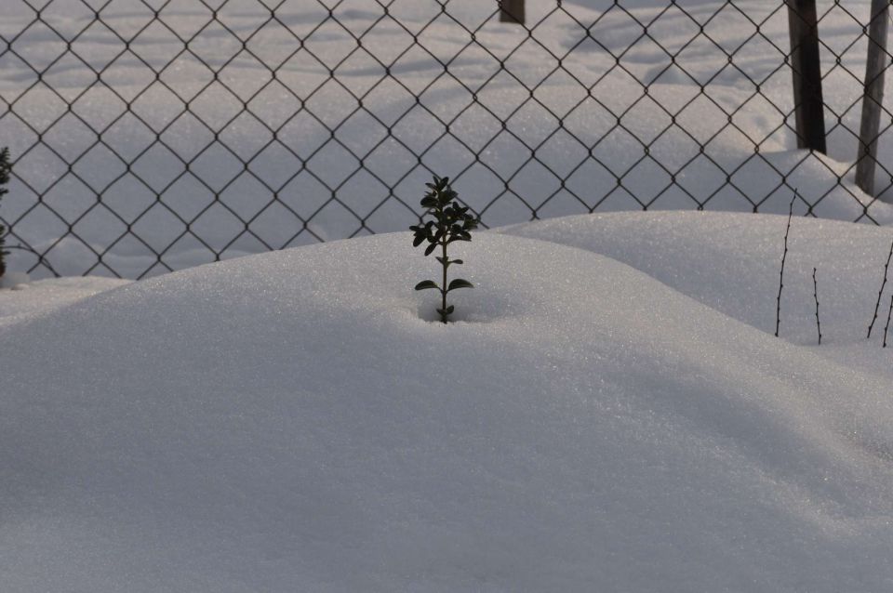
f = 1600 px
- dist the leafy sprig at column 443, row 236 to the thin branch in snow at column 782, row 268 (meters): 0.5
- farther from viewpoint the thin branch in snow at column 782, row 268 vs the leafy sprig: thin branch in snow
